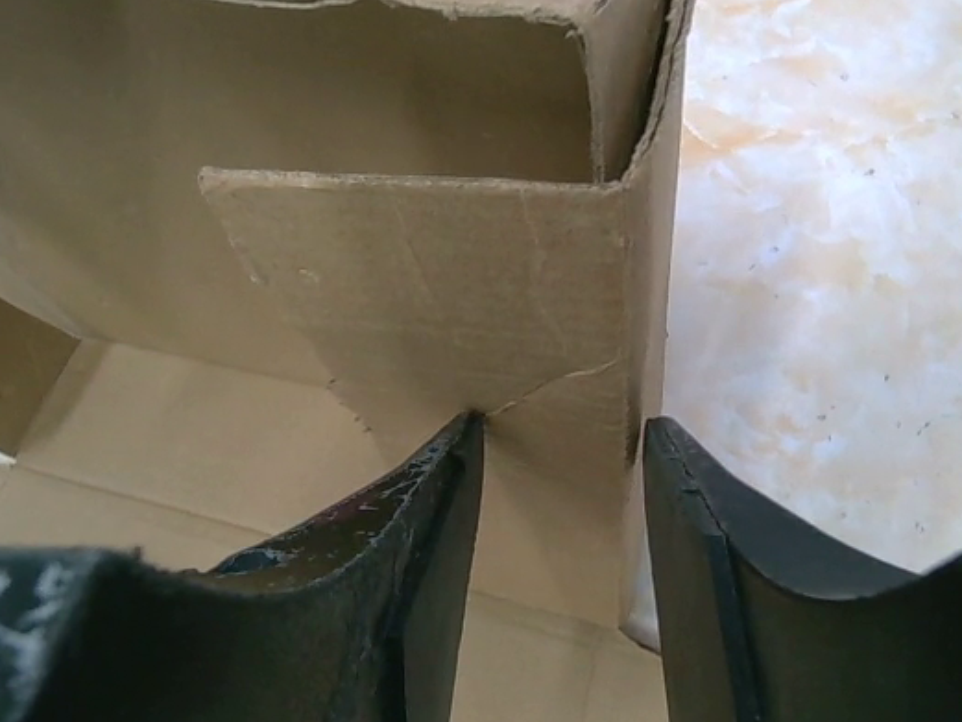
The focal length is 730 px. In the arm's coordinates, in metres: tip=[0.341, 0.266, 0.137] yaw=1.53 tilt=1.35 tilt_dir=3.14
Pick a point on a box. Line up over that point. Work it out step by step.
Box: at (386, 224)
Spot straight below the gripper: (556, 443)
Offset right in the image: about -0.018 m
Offset up in the image: about 0.016 m
Image right, in the arm's axes = (cos(yaw), sin(yaw)) = (cos(1.53), sin(1.53)) = (0.041, 0.999)
Image up, in the arm's axes = (-sin(yaw), cos(yaw)) = (-0.999, 0.041)
Move = offset right * image right + offset up * image up = -0.018 * (0.041, 0.999) + 0.016 * (-0.999, 0.041) = (-0.017, -0.017) m
New position = tip + move = (0.341, 0.266) + (-0.017, -0.017) = (0.324, 0.249) m
Distance to move = sqrt((-0.017)^2 + (-0.017)^2) = 0.024 m
Already lined up (within 0.02 m)? 0.024 >= 0.02, so no
